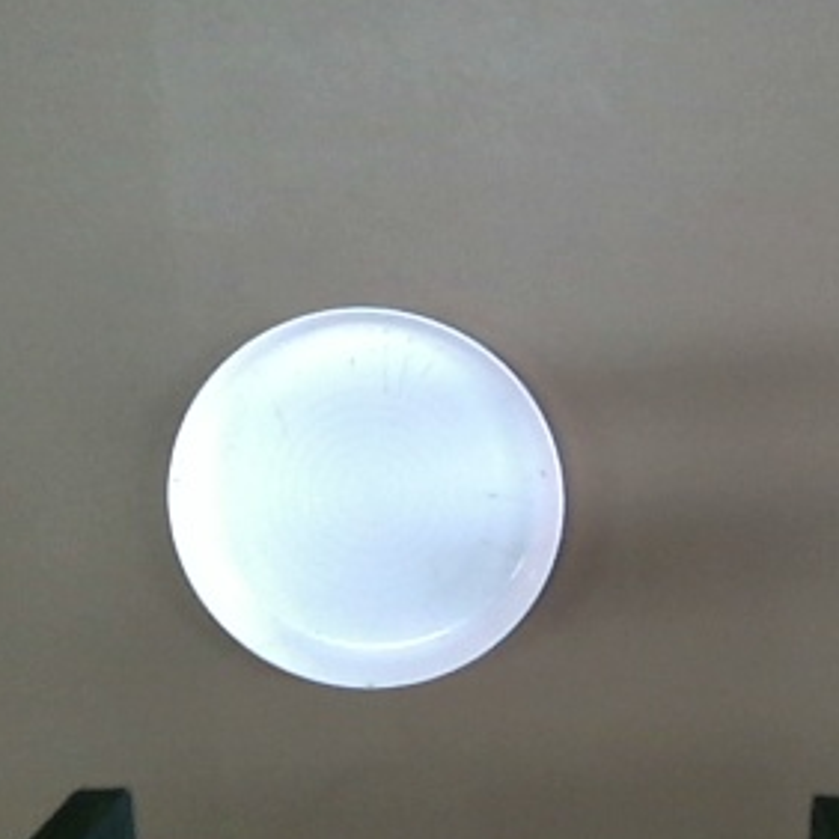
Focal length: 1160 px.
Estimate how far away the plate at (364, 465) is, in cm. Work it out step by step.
Actual size ≈ 18.5 cm
Edge pixels: (171, 496), (563, 496)
Size in pixels = 563 - 171 = 392 px
Distance = focal length * actual size / size in pixels = 1160 * 18.5 / 392 = 54.7 cm
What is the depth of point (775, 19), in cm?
52.3
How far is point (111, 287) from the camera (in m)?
0.536
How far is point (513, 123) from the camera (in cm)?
52.8
